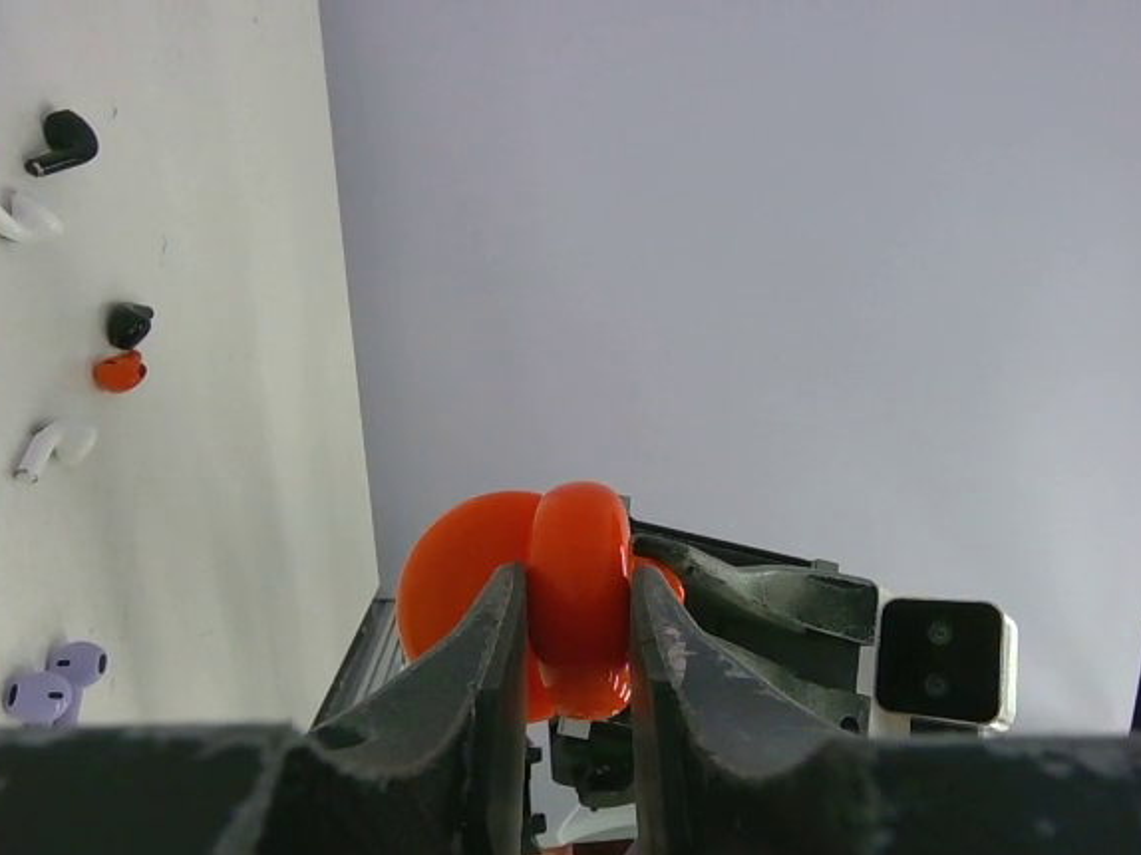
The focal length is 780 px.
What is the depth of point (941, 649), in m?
0.267
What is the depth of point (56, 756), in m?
0.033
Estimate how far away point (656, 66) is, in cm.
74.0
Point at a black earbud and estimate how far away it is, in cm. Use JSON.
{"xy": [68, 134], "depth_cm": 26.3}
